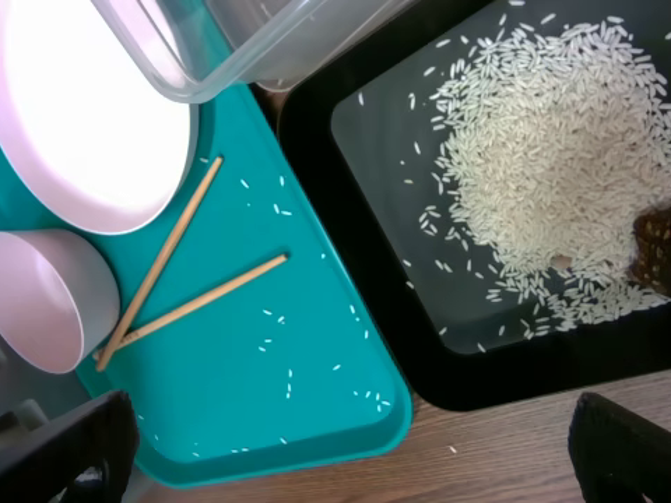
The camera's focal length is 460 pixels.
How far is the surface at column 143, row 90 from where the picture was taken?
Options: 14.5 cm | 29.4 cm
29.4 cm

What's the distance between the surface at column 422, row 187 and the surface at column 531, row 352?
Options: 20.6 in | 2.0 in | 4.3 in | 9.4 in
4.3 in

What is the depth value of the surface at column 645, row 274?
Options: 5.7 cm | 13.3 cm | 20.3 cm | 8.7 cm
20.3 cm

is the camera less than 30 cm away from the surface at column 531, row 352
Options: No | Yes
Yes

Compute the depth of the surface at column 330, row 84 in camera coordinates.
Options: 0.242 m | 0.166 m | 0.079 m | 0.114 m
0.242 m

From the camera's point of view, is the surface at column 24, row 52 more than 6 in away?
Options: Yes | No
Yes

